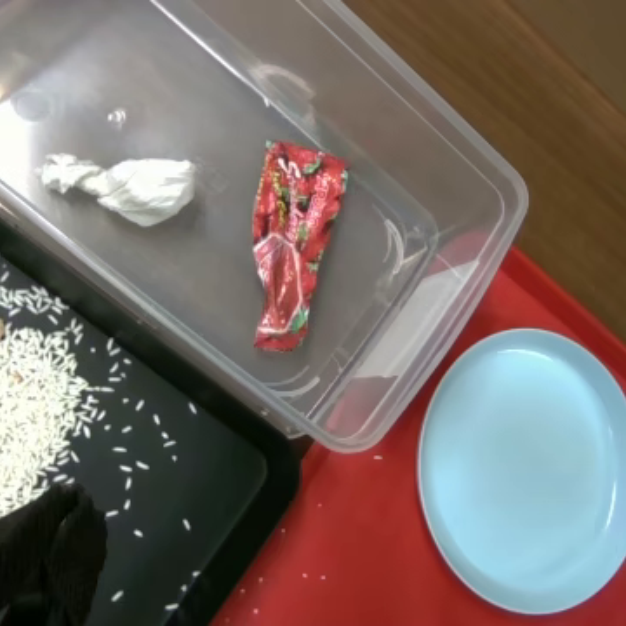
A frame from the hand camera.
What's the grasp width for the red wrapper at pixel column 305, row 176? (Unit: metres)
To grasp the red wrapper at pixel column 305, row 176, the gripper must open about 0.042 metres.
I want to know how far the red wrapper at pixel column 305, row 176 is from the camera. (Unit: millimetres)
In this image, the depth of the red wrapper at pixel column 305, row 176 is roughly 363 millimetres.
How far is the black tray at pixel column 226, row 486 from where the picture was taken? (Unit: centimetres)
From where the picture was taken, the black tray at pixel column 226, row 486 is about 31.9 centimetres away.
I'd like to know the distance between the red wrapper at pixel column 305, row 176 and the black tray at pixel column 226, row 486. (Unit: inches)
Between the red wrapper at pixel column 305, row 176 and the black tray at pixel column 226, row 486, the distance is 7.7 inches.
